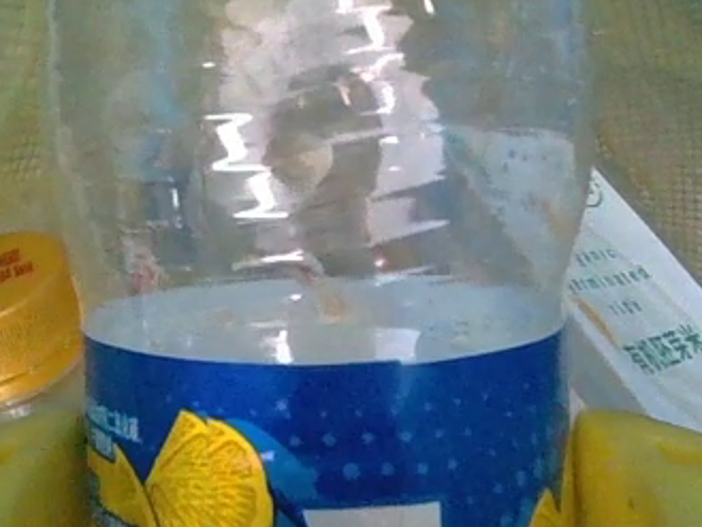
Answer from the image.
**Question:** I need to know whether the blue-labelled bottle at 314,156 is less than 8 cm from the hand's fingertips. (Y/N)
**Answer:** Y.

